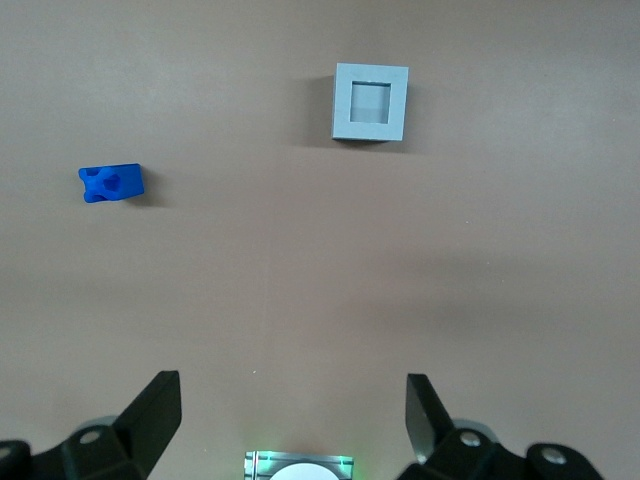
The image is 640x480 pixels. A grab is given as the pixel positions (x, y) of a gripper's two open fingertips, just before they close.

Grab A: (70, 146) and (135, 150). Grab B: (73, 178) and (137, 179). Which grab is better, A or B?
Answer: B

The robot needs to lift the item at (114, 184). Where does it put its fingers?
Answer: [[104, 155], [113, 209]]

